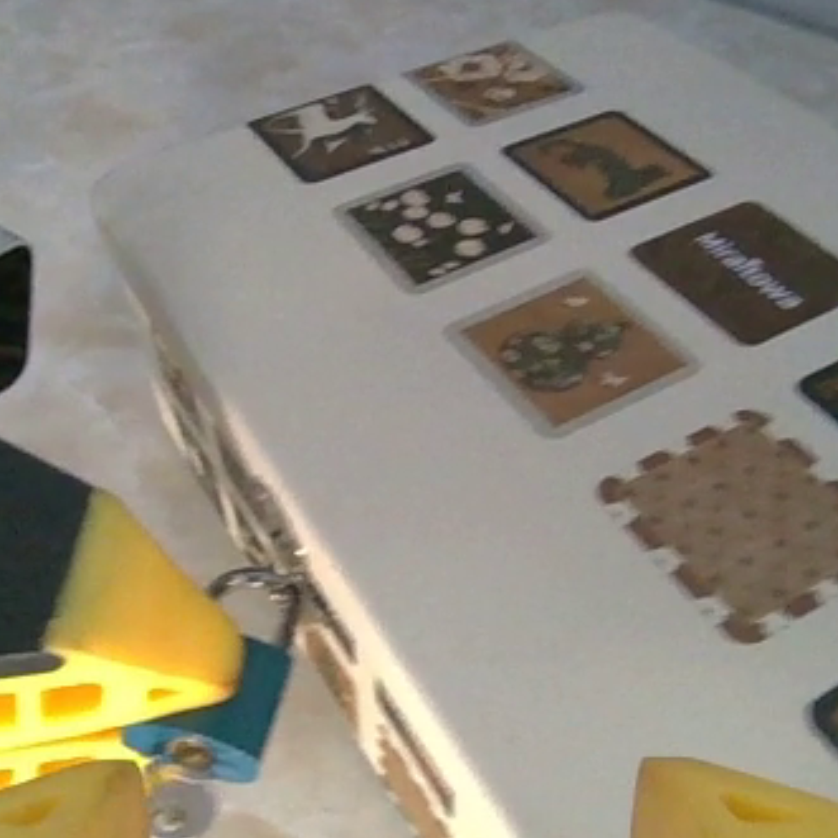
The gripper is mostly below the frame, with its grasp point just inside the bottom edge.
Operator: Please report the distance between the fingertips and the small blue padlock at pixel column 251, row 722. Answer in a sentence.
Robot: It's 0.079 m.
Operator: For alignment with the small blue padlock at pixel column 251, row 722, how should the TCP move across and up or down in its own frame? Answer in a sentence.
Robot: Shift 0.023 m left and 0.044 m down.
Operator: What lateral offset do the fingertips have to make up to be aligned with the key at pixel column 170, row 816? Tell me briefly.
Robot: About 0.050 m left.
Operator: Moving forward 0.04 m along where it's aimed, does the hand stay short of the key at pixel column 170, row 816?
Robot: yes
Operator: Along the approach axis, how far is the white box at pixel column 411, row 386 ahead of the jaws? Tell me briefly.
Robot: Approx. 0.118 m.
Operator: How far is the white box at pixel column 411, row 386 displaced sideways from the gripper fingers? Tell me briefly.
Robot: Probably 0.005 m right.
